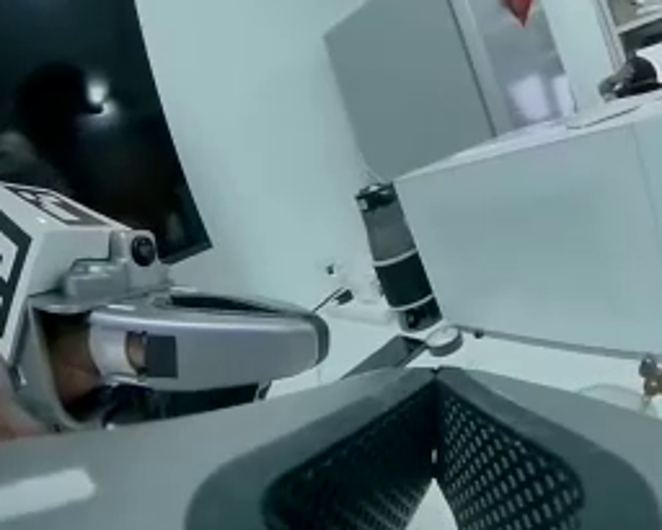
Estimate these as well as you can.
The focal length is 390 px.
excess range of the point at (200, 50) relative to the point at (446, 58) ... 20.6 centimeters
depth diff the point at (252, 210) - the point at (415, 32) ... 26.5 centimeters
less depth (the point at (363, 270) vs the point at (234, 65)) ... the point at (363, 270)
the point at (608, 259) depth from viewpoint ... 31.7 centimeters
